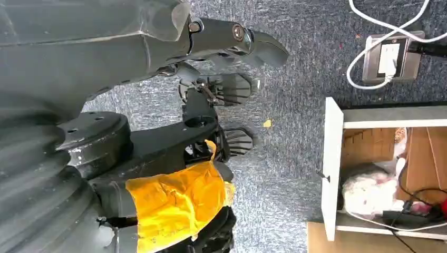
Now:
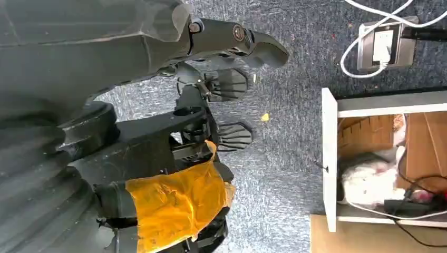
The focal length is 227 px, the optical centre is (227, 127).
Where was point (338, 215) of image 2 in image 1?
[337, 224]
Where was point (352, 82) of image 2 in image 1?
[357, 93]
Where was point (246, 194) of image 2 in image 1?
[243, 199]
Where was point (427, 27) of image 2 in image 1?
[433, 43]
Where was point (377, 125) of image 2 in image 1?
[378, 136]
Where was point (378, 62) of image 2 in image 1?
[383, 74]
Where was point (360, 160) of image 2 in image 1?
[360, 170]
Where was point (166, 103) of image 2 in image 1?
[167, 104]
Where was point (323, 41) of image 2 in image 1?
[329, 50]
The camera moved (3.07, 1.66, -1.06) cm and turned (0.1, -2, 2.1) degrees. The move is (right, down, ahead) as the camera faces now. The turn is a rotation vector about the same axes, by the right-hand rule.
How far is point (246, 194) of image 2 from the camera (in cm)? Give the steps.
Same point in image 1: (243, 199)
Lens distortion: small
With the camera's turn undone = (243, 199) rotated by (-0.1, 2, -2.1) degrees = (254, 199)
Shift in x = 254 − 246 = 8 px, too small to triangulate
Depth by eye ≈ 88.8 cm
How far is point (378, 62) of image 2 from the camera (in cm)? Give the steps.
Same point in image 1: (383, 74)
Lens distortion: small
With the camera's turn undone = (383, 74) rotated by (-0.1, 2, -2.1) degrees = (393, 67)
Shift in x = 393 − 378 = 15 px
Pixels from centre = 393 − 227 = 166 px
Depth = (focal length × move right − pixels from centre × move ahead) / shift = (227 × 3.07 − 166 × (-1.06)) / 15 = (696.89 − (-175.96)) / 15 = 872.85 / 15 = 58.2 cm
